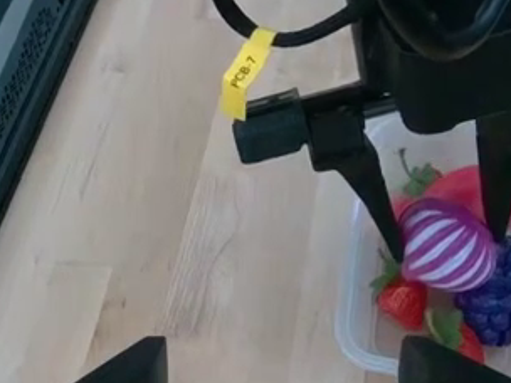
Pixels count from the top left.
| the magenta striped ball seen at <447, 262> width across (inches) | 1.7 |
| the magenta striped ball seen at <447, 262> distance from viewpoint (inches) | 10.6 |
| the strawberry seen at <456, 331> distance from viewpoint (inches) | 12.2 |
